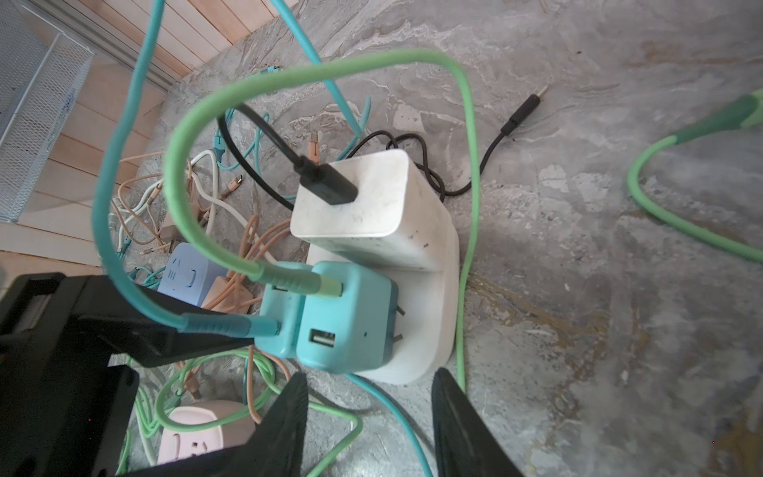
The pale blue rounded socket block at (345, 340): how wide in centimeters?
4.2 cm

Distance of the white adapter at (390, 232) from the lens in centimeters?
8.8 cm

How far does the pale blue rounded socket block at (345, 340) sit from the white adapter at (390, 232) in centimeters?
4.2 cm

